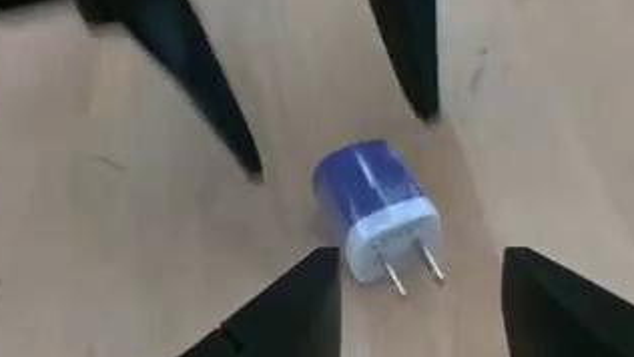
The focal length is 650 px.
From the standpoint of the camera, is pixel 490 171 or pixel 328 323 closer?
pixel 328 323

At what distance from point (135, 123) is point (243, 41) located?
0.060 metres

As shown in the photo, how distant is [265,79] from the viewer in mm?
270

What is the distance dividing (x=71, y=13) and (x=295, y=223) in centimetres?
15.9

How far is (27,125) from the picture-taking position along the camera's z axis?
0.864 ft

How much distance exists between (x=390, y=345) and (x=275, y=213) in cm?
6.2

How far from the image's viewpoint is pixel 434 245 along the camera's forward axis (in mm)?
206

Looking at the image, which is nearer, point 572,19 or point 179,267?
point 179,267

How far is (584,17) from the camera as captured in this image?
0.282 m

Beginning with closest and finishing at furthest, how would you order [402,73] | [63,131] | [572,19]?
[402,73] → [63,131] → [572,19]

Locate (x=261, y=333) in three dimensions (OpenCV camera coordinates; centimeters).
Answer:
(-0.6, 1.7, 7.4)

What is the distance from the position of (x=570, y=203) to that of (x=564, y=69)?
0.068 m

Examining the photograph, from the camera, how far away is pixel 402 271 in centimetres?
21.3

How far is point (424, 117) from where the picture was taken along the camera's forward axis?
202 mm

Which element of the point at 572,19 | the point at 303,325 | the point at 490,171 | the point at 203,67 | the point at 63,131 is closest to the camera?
the point at 303,325

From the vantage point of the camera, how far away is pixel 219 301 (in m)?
0.212

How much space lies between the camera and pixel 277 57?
0.278 m

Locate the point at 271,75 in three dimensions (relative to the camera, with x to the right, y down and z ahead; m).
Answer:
(-0.018, -0.043, 0.272)

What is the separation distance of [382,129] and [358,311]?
7.6 centimetres

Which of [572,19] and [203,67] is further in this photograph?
[572,19]

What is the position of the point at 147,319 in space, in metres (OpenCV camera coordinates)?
(-0.053, 0.044, 0.210)

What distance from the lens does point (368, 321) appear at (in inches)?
8.05
